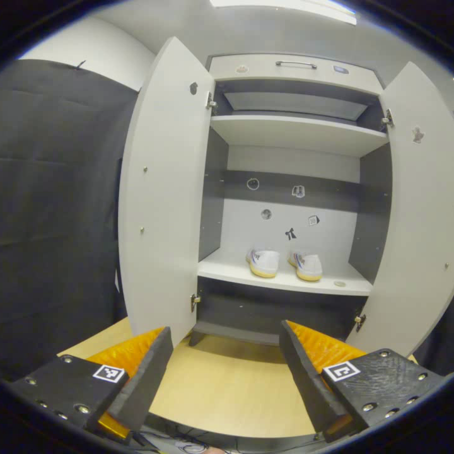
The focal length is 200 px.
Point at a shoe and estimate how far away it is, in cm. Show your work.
Location: (262, 259)
Edges: (247, 261), (278, 265)
Apparent size = √((278 − 247)² + (265 − 261)²) = 31 px
Real size ≈ 9.2 cm
Depth = focal length × real size / apparent size = 200 × 9.2 / 31 = 59.4 cm
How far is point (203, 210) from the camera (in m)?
0.604
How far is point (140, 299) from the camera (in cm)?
31.9
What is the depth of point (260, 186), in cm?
76.9
